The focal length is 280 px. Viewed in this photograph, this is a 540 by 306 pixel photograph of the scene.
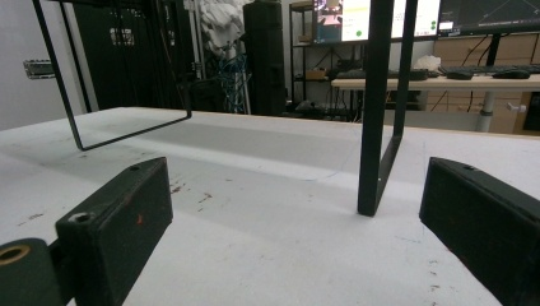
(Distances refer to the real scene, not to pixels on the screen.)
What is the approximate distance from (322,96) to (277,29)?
104.0cm

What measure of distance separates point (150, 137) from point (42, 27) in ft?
0.577

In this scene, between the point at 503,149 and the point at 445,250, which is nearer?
the point at 445,250

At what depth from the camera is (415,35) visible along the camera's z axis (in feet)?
4.200

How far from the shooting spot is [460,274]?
0.144 metres

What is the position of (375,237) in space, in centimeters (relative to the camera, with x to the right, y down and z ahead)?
(6.7, 5.3, 17.4)

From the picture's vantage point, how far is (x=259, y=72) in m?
2.425

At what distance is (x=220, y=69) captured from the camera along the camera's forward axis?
2345 mm

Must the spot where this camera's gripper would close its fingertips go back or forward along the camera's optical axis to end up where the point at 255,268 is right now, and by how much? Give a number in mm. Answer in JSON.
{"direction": "forward", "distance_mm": 43}

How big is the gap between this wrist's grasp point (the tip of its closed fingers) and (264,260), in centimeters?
7.4

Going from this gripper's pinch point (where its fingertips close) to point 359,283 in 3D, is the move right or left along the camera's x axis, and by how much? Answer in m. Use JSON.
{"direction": "right", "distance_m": 0.038}

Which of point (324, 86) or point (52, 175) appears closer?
point (52, 175)

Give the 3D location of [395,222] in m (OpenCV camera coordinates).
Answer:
(0.086, 0.047, 0.188)

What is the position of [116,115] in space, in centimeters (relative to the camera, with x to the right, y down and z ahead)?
(-32.5, -8.1, 58.7)

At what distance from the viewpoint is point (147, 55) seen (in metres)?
1.723

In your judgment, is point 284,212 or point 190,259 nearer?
point 190,259

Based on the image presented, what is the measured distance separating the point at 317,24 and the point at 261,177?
141.5cm

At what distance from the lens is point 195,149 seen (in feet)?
1.145

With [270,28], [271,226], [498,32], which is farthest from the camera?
[270,28]

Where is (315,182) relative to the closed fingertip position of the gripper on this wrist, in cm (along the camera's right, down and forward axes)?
(3.2, 1.8, 13.6)

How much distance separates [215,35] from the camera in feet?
7.526

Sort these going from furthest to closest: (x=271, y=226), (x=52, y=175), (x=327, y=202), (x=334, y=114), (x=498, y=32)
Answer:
(x=334, y=114) → (x=498, y=32) → (x=52, y=175) → (x=327, y=202) → (x=271, y=226)

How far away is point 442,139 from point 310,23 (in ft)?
9.944

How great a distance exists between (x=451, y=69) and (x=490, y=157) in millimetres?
1162

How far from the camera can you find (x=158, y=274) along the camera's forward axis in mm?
155

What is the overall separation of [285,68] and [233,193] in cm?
301.4

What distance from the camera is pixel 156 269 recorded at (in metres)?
0.158
